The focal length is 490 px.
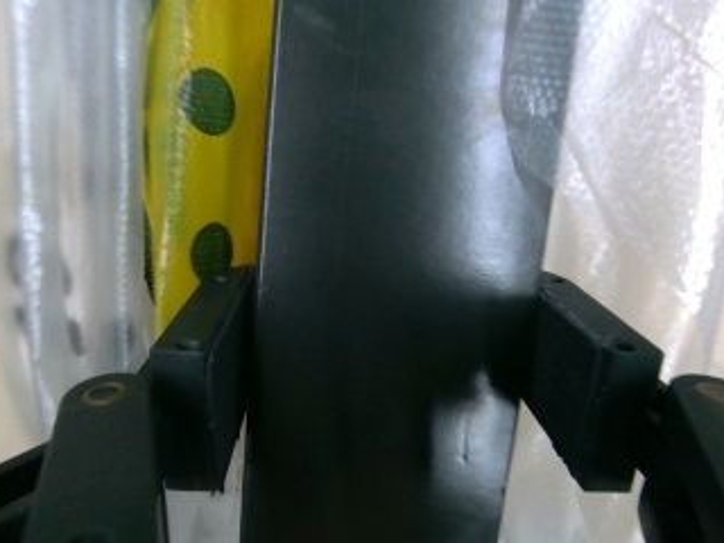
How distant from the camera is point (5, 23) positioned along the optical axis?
0.116 metres

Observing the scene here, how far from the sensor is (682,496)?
0.212 feet

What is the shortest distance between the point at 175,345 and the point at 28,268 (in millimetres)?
84

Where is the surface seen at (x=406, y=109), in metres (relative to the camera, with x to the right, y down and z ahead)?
(0.007, -0.028, 0.084)

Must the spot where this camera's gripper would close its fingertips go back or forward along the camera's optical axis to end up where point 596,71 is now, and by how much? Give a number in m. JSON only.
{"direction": "forward", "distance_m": 0.022}

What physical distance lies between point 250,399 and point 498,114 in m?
0.066

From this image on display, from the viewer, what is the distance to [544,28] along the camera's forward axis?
0.087 metres

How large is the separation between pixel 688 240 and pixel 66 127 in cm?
17.4

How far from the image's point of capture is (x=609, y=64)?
135 millimetres

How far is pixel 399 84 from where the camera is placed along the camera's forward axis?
8.4 centimetres

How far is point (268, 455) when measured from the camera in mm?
86

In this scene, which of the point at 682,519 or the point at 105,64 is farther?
the point at 105,64

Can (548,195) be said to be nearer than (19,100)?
Yes

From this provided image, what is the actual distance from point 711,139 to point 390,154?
0.110 meters

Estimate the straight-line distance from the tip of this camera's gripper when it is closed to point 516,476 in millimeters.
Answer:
80

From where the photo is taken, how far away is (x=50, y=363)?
0.131 meters

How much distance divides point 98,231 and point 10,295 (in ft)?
0.099

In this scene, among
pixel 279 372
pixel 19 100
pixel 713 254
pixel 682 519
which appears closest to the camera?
pixel 682 519

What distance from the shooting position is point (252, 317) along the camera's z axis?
9.1 centimetres

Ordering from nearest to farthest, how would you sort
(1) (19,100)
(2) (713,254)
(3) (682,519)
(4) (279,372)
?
(3) (682,519) → (4) (279,372) → (1) (19,100) → (2) (713,254)

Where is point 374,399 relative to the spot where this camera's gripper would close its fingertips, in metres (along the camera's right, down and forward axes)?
(-0.001, 0.014, -0.027)

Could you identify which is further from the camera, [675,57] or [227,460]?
[675,57]

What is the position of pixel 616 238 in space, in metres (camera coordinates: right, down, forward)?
(0.072, -0.009, 0.143)

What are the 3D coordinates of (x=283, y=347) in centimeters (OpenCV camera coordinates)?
(-1.4, 1.3, 8.5)

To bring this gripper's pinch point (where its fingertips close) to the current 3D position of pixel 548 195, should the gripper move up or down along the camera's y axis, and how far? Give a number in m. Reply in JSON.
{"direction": "up", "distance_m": 0.022}

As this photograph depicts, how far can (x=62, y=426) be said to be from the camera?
59 mm
